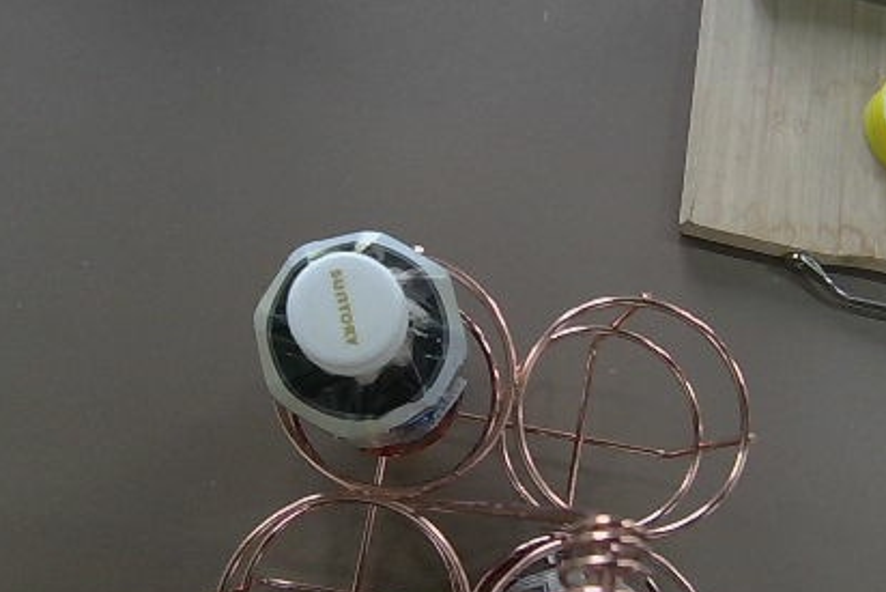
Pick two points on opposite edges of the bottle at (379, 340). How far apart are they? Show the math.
Actual span: about 6.6 cm
Edge pixels: (262, 364), (460, 324)
Apparent span = sqrt((460 - 262)^2 + (364 - 324)^2) = 202 px
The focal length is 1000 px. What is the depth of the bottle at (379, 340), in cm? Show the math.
Depth = focal length * actual span / apparent span = 1000 * 6.6 / 202 = 32.7 cm
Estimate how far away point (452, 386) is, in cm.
37.1
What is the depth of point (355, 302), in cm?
31.2
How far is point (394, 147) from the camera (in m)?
0.519
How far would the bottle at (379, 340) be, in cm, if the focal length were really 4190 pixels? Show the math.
Depth = focal length * actual span / apparent span = 4190 * 6.6 / 202 = 136.9 cm
